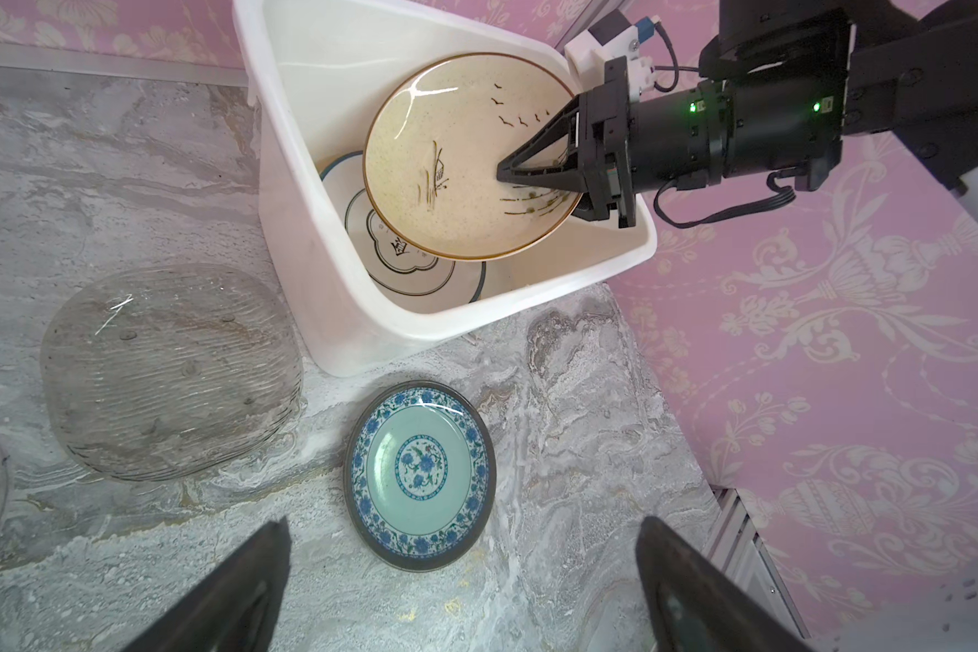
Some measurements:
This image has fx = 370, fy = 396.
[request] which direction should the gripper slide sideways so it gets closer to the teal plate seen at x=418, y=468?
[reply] Left
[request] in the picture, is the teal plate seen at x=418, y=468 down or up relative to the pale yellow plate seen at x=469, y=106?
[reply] Down
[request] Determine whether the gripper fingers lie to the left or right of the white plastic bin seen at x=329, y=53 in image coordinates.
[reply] Right
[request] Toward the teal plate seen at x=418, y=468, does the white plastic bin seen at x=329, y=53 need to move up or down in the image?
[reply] Down
